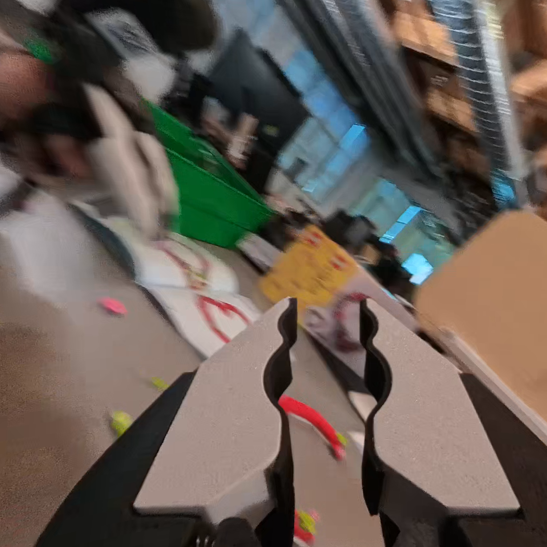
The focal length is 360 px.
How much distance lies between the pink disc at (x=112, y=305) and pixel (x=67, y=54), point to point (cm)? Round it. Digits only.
17
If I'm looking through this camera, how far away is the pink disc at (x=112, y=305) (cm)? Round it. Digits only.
32
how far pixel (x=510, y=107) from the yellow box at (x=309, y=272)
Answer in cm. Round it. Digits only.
386
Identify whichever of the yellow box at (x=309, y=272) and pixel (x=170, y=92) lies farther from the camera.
pixel (x=170, y=92)
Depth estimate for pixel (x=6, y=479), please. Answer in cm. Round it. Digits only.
17
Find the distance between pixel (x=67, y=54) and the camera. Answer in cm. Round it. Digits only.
27
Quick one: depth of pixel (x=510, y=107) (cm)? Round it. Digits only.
337
